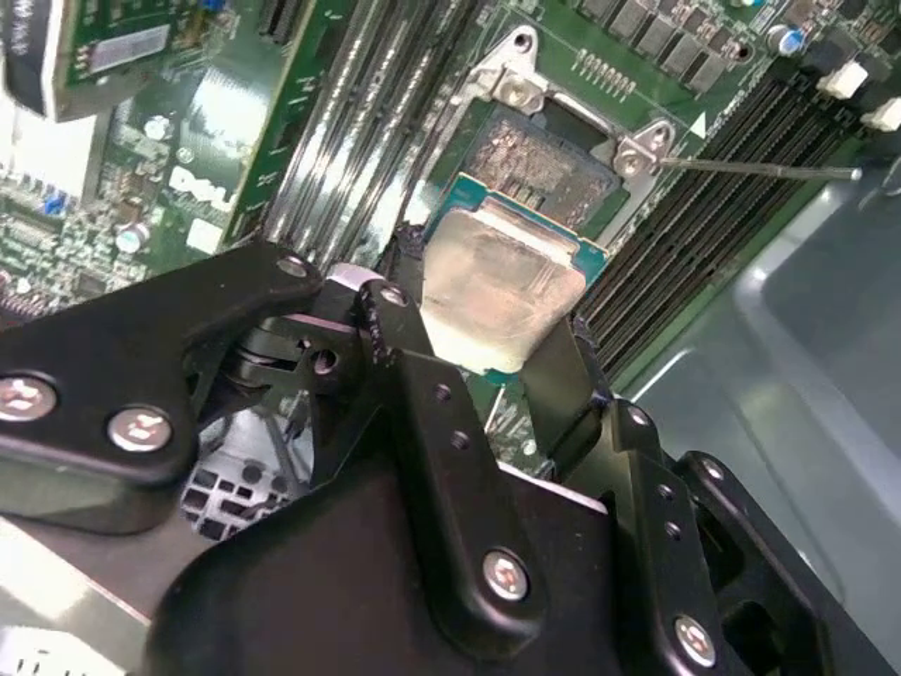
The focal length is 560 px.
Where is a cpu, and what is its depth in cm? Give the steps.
Position in the image: (500, 289)
Opposite edges: (424, 248), (556, 321)
Size in the image = √((556 - 424)² + (321 - 248)²) = 151 px
Physical size ≈ 4.1 cm
Depth = focal length × physical size / size in the image = 560 × 4.1 / 151 = 15.2 cm
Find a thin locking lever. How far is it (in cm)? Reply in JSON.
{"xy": [760, 169], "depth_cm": 18.7}
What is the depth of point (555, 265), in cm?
14.2
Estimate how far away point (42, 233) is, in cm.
21.1
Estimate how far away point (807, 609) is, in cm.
8.5
